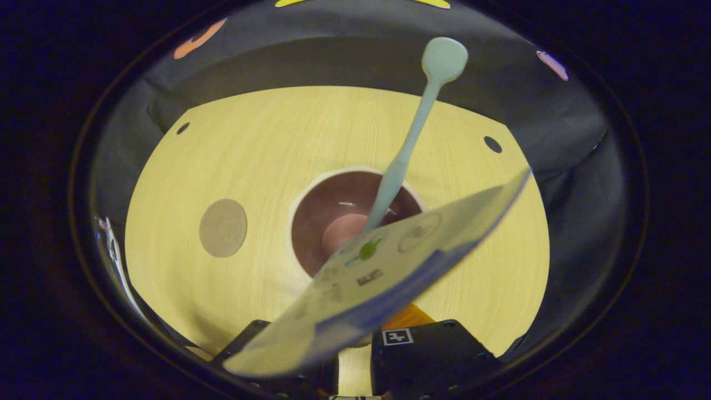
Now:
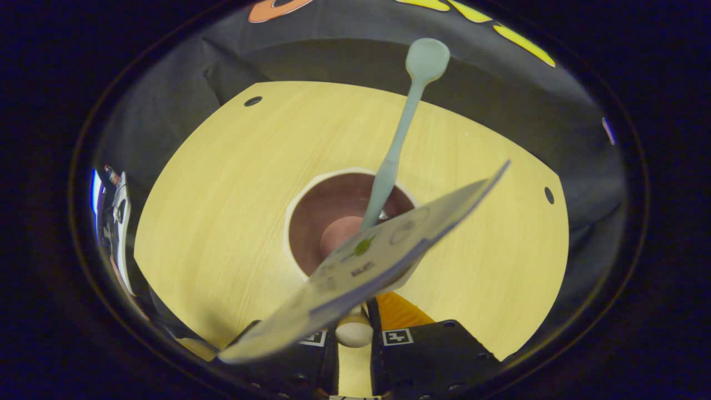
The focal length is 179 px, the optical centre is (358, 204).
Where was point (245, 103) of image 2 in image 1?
[178, 131]
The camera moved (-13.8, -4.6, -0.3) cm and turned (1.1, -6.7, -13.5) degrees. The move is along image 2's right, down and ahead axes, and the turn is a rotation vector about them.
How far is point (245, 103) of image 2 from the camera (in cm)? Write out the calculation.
Match in image 1: (178, 131)
Lens distortion: too large to triangulate
Depth ≈ 35.5 cm
